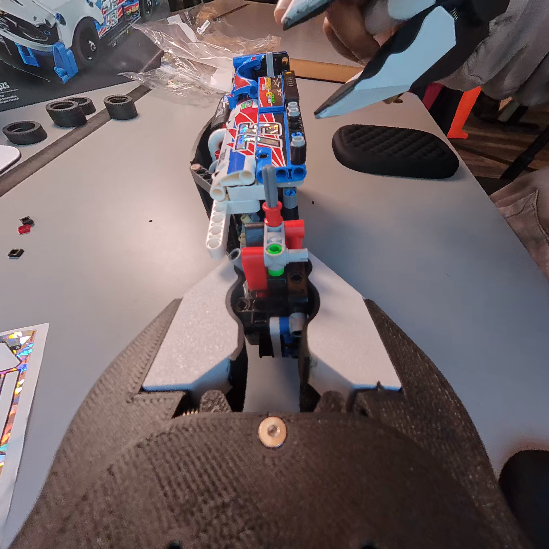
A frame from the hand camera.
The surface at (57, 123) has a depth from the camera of 34.7 cm.
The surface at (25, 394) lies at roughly 14.4 cm from the camera.
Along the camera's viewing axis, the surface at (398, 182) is 32.6 cm out.
